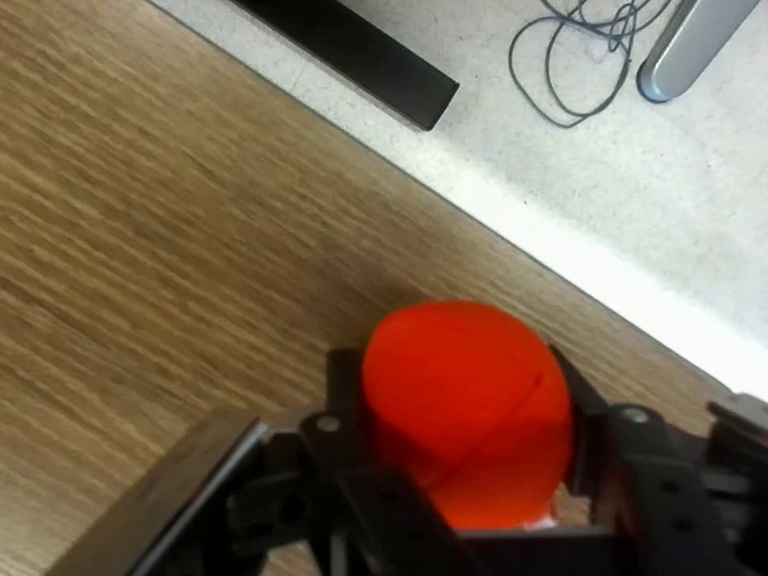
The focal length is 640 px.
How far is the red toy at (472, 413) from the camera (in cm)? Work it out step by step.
True size ≈ 4.2 cm
Opposite edges: (369, 418), (572, 410)
Size in pixels = √((572 - 369)² + (418 - 410)²) = 203 px
Depth = focal length · true size / size in pixels = 640 · 4.2 / 203 = 13.2 cm
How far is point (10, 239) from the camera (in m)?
0.158
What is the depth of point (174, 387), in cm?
16.6
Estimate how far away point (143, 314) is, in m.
0.162
